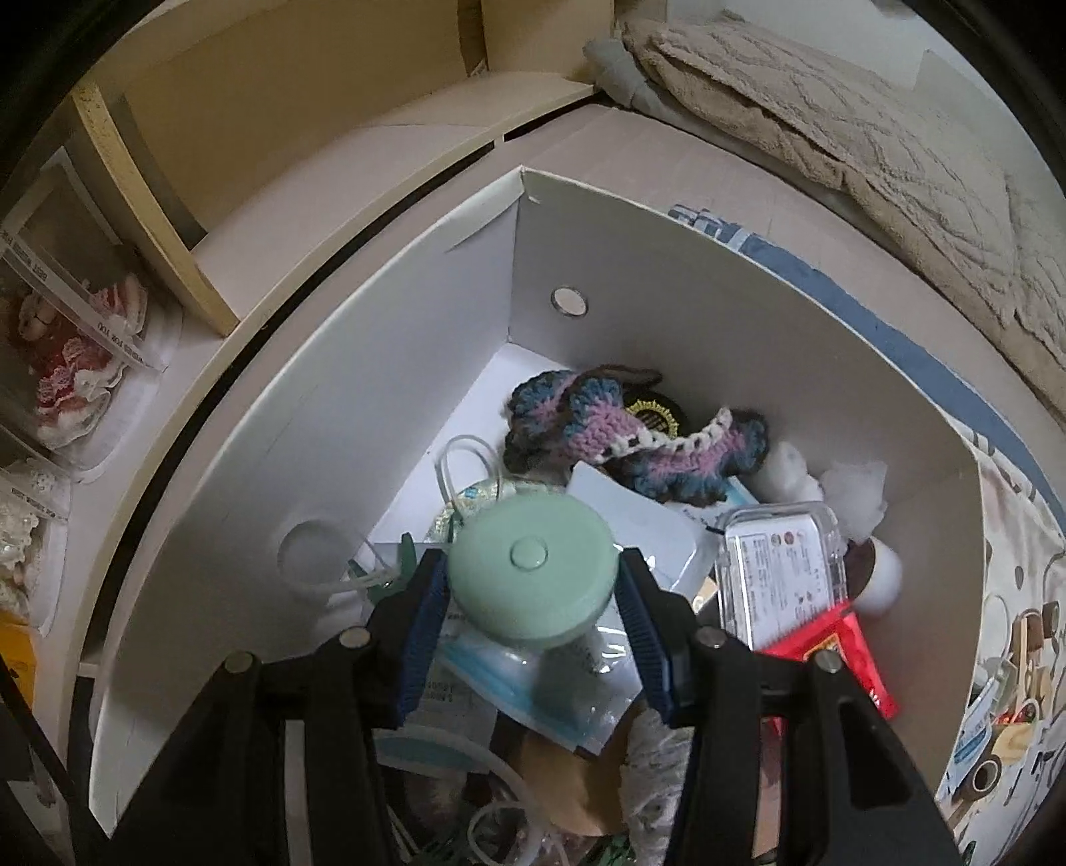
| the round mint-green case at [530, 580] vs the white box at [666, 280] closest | round mint-green case |
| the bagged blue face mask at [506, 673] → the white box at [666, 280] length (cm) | 17 |
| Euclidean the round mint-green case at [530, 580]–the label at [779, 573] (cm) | 12 |
